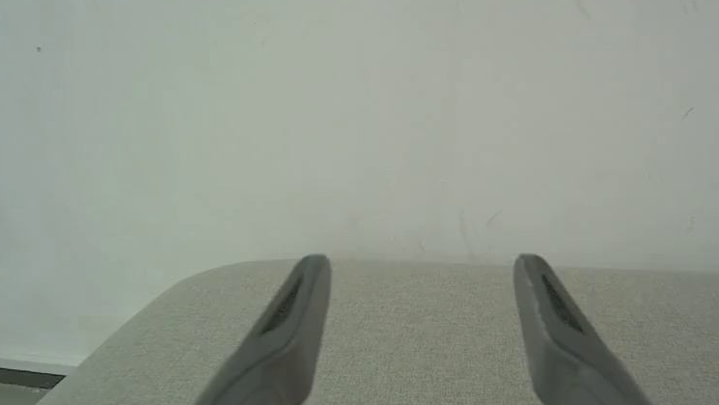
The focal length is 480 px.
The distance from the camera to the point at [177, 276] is 77.4cm.
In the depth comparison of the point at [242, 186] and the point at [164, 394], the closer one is the point at [164, 394].
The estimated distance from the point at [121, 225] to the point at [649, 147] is 73.1cm.
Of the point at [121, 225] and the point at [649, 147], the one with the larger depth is the point at [121, 225].
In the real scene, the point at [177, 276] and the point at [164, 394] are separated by 45.8cm, point to point.
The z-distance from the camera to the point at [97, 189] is 74.0cm.
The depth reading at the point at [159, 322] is 43.9cm.
